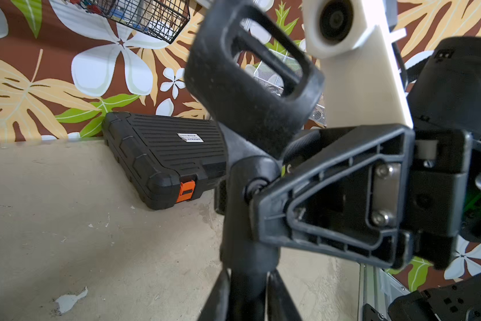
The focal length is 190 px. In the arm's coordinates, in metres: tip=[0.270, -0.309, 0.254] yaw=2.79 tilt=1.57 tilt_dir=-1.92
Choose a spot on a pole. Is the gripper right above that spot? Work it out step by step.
Pole: pixel (247, 303)
Where the gripper would land: (251, 279)
Offset right in the picture ≈ -0.005 m
Offset up in the picture ≈ -0.016 m
Picture right, in the arm's axes = (cos(yaw), sin(yaw)) = (cos(2.79), sin(2.79)) = (-0.939, 0.344)
Picture up, in the arm's axes = (-sin(yaw), cos(yaw)) = (-0.344, -0.939)
Move = offset right × picture right + offset up × picture up = -0.005 × (-0.939, 0.344) + (-0.016) × (-0.344, -0.939) = (0.010, 0.013) m
New position = tip + move = (0.270, -0.309) + (0.010, 0.013) = (0.280, -0.296) m
Length of the move = √(0.010² + 0.013²) = 0.016 m
Lined up (within 0.02 m)? 0.016 < 0.02, so yes
